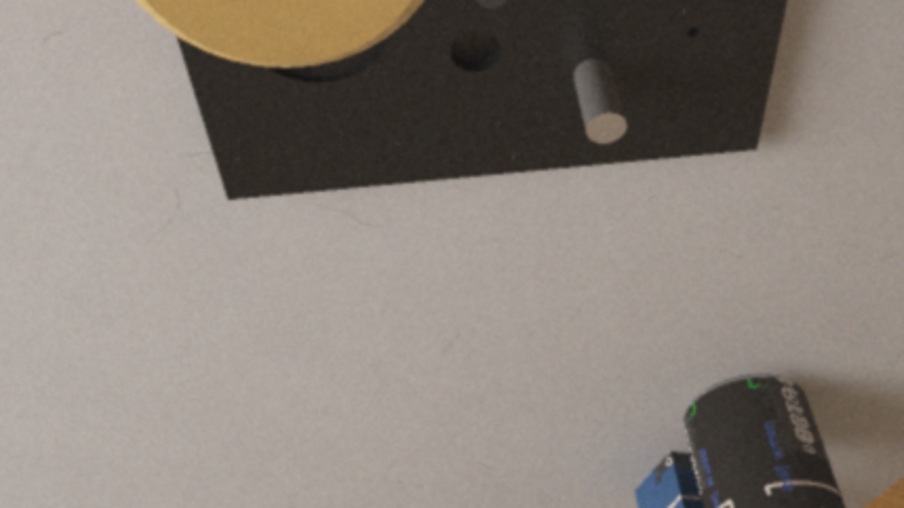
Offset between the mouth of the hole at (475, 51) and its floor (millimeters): 6 millimeters
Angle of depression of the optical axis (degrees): 42 deg
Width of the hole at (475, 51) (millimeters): 18 millimeters
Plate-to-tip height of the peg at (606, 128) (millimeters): 30 millimeters
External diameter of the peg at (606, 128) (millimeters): 14 millimeters
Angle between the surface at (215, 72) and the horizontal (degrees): 0 deg
